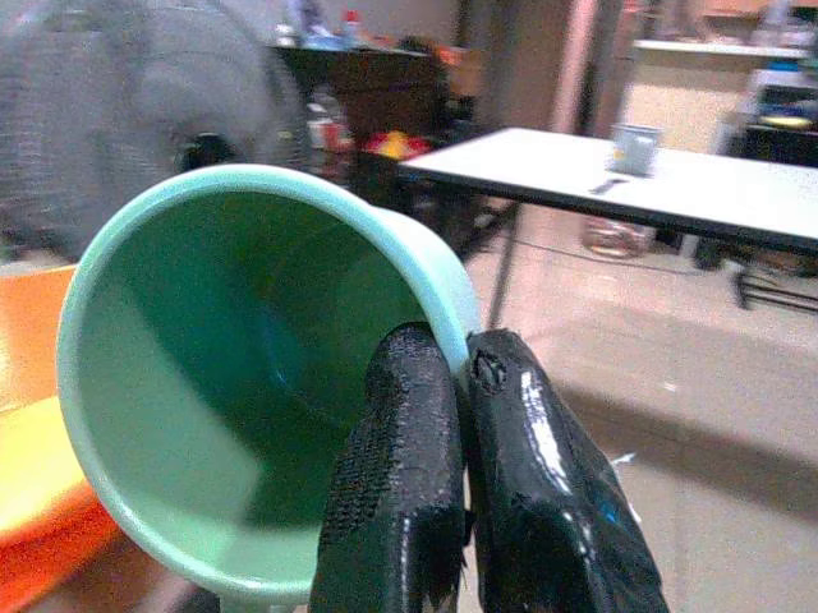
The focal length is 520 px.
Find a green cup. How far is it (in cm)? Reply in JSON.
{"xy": [231, 305], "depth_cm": 14.0}
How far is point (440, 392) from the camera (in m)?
0.071
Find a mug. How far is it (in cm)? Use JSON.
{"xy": [634, 141], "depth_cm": 92.4}
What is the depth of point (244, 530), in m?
0.109
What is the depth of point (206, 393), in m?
0.132
